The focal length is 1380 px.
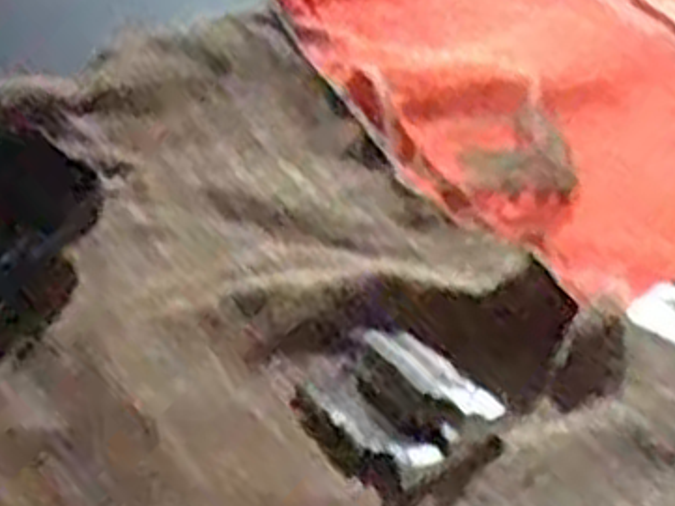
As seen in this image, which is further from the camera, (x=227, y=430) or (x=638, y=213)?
(x=638, y=213)

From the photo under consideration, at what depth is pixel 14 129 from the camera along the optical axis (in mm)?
489

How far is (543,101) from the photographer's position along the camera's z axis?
537 mm

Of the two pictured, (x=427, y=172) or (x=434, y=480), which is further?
(x=427, y=172)

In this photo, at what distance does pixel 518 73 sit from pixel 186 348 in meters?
0.195

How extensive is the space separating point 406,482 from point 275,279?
93 millimetres

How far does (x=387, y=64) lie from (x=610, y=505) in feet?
0.748

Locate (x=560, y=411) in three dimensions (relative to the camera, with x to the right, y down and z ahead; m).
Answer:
(0.068, 0.049, 0.419)

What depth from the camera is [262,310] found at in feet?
1.465

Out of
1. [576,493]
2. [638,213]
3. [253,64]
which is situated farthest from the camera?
[253,64]

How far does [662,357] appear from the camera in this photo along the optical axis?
1.417 ft

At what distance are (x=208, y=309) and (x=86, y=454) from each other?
0.222ft

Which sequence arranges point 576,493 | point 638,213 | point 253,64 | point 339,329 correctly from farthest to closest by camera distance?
1. point 253,64
2. point 638,213
3. point 339,329
4. point 576,493

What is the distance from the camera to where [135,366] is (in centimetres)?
43.1

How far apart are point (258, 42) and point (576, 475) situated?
23.9cm

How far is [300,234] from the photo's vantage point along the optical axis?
1.571 ft

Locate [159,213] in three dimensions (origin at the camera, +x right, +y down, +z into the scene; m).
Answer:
(-0.062, -0.014, 0.487)

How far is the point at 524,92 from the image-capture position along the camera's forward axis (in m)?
0.541

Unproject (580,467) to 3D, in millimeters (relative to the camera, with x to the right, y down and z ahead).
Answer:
(71, 63, 402)

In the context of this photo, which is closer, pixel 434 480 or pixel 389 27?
pixel 434 480

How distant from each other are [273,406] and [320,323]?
36 mm

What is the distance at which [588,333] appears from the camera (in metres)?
0.436

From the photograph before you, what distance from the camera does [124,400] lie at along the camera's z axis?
0.421m
